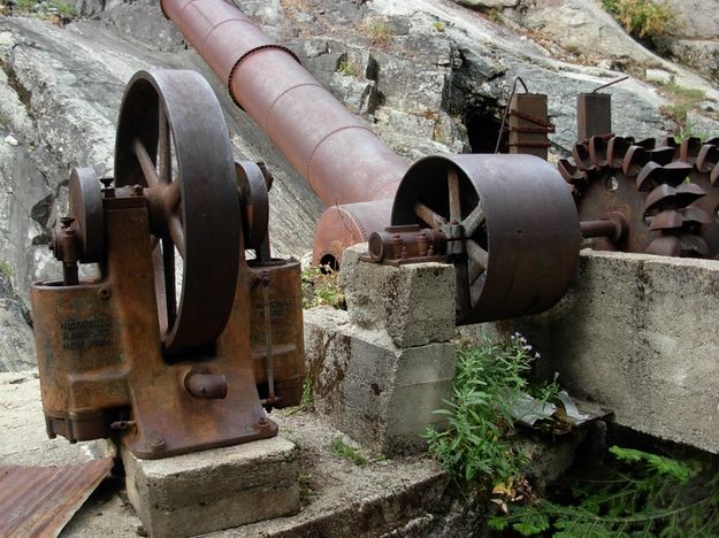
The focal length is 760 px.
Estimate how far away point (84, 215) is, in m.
2.484
